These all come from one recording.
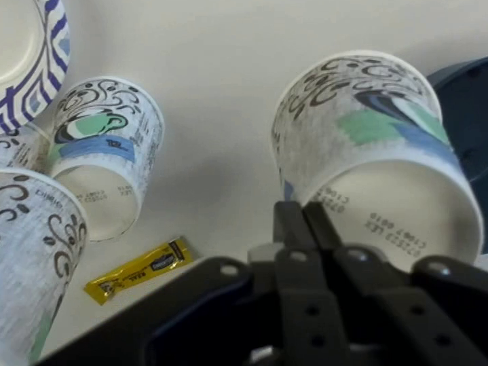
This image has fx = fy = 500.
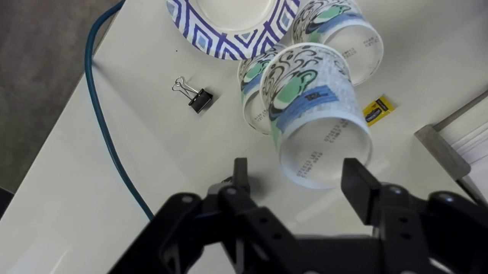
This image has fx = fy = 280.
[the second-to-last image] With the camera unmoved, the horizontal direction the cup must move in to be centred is right.
